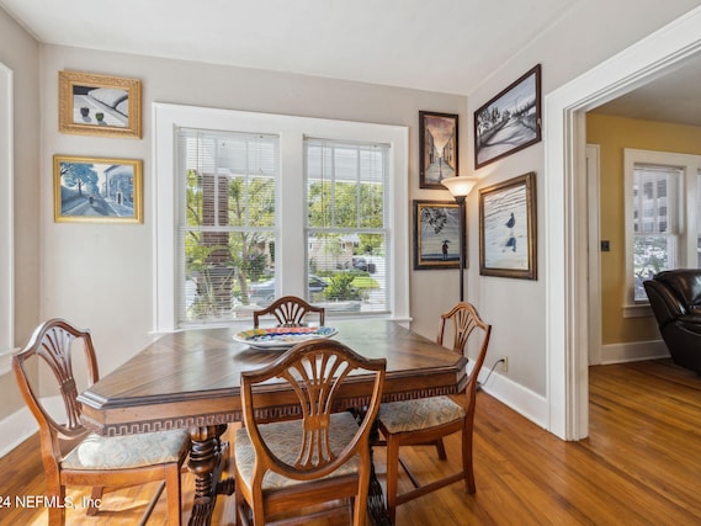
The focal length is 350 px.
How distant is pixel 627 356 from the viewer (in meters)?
3.88

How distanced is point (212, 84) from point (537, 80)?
8.20 ft

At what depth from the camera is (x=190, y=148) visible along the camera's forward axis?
2.87 m

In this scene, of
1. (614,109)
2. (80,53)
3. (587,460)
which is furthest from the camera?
(614,109)

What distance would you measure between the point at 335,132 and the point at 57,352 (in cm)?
243

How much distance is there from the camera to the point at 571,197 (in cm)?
224

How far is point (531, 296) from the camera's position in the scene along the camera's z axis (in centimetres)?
261

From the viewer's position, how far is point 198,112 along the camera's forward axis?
110 inches

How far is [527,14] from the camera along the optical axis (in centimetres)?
224

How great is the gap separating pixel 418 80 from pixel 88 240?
2.99 meters

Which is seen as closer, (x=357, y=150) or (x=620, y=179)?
(x=357, y=150)

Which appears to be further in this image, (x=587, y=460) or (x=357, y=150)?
(x=357, y=150)

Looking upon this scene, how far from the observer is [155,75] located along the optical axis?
2767 mm

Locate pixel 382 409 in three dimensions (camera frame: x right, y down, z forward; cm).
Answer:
(16, 71, 170)

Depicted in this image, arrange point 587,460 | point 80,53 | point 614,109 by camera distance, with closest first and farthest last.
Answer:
point 587,460 < point 80,53 < point 614,109

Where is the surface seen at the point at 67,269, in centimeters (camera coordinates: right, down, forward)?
(-210, 5, 264)

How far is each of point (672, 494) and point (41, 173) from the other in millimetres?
4354

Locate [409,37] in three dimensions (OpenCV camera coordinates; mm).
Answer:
(428, -1625, 2503)

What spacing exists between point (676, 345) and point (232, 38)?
4836 mm

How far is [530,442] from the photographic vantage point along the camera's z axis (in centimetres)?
224

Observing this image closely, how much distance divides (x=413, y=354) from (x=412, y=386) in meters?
0.24

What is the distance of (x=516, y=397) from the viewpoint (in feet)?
9.02

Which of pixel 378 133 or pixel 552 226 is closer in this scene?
pixel 552 226
